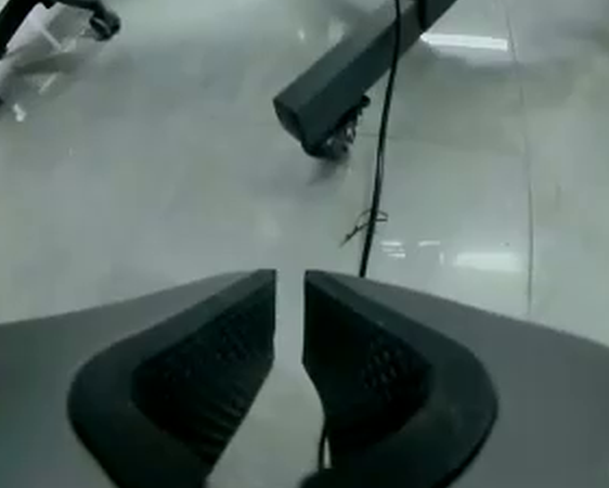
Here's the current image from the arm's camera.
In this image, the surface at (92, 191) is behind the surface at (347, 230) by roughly 3.2 inches.
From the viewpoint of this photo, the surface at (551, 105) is 11.0 inches away.
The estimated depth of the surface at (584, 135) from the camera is 10.4 inches.
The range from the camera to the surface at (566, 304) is 9.4 inches.
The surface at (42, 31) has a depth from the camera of 24.8 inches.
